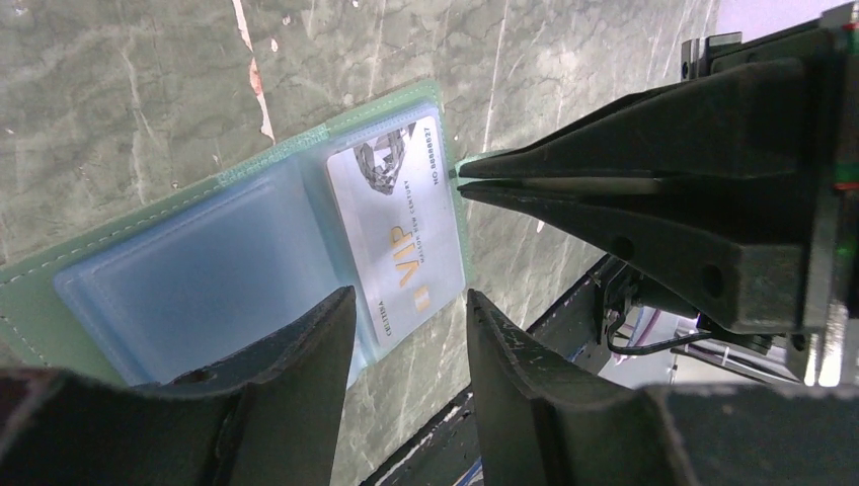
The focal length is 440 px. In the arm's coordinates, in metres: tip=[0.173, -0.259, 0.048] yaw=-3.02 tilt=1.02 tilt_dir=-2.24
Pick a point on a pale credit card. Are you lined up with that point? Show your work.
Pale credit card: at (386, 172)
Where the gripper would land, going straight down: (355, 278)
Gap right in the picture ≈ 0.015 m
Gap up in the picture ≈ 0.039 m
Picture right, in the arm's axes = (cos(yaw), sin(yaw)) = (cos(-3.02), sin(-3.02)) = (-0.993, -0.121)
Picture up, in the arm's axes = (-sin(yaw), cos(yaw)) = (0.121, -0.993)
Move = gap right · picture right + gap up · picture up = 0.015 · (-0.993, -0.121) + 0.039 · (0.121, -0.993) = (-0.010, -0.041) m
Goal = tip + move = (0.173, -0.259) + (-0.010, -0.041) = (0.163, -0.300) m
Length of the move = √((-0.010)² + (-0.041)²) = 0.042 m
Lined up (within 0.02 m)? 0.042 ≥ 0.02, so no
